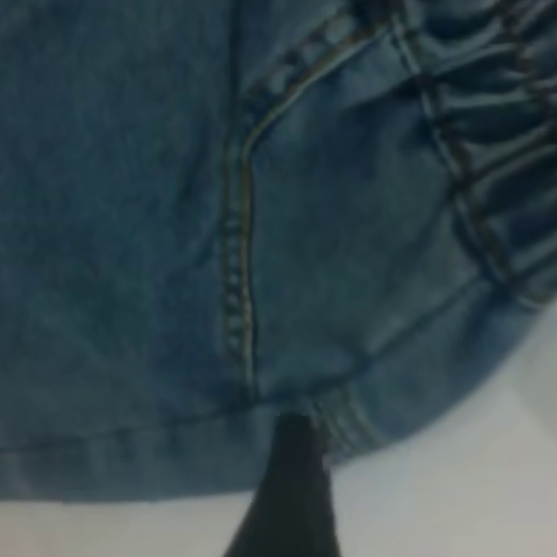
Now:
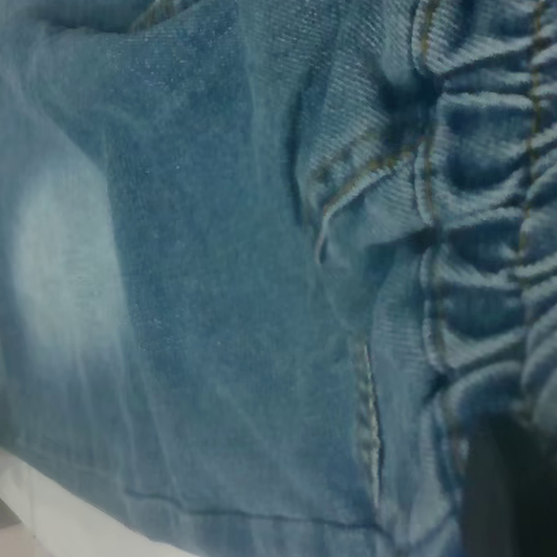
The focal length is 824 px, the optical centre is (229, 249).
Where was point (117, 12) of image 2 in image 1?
out of view
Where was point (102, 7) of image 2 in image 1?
out of view
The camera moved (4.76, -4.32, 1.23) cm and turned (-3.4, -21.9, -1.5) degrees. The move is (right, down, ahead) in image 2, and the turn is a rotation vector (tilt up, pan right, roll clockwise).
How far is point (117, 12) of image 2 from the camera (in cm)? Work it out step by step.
In image 1: out of view, so can't triangulate
Depth by eye ≈ 29.2 cm
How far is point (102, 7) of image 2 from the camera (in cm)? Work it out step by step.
In image 1: out of view, so can't triangulate
Depth by eye ≈ 30.0 cm
